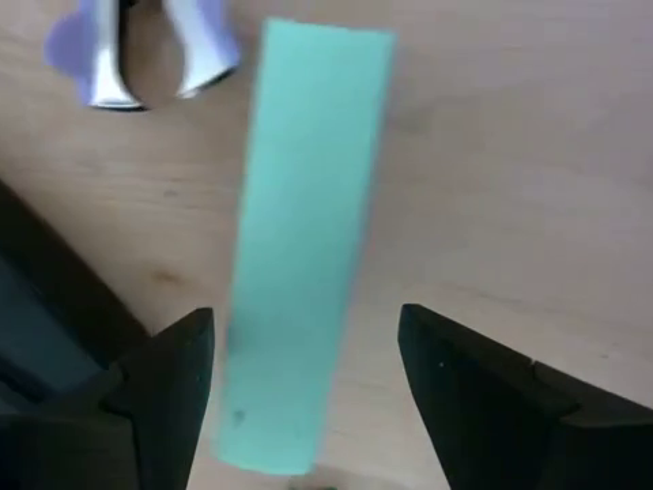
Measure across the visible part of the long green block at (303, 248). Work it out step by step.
Real size ≈ 2.9 cm
Opposite edges: (238, 239), (359, 257)
Apparent size = √((359 − 238)² + (257 − 239)²) = 122 px
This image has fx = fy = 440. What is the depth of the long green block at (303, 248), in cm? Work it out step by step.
Distance = focal length × real size ÷ apparent size = 440 × 2.9 ÷ 122 = 10.5 cm
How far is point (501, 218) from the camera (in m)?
0.139
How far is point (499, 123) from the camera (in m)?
0.128
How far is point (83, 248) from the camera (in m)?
0.165
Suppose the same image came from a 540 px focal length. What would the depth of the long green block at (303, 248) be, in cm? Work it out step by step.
Distance = focal length × real size ÷ apparent size = 540 × 2.9 ÷ 122 = 12.8 cm
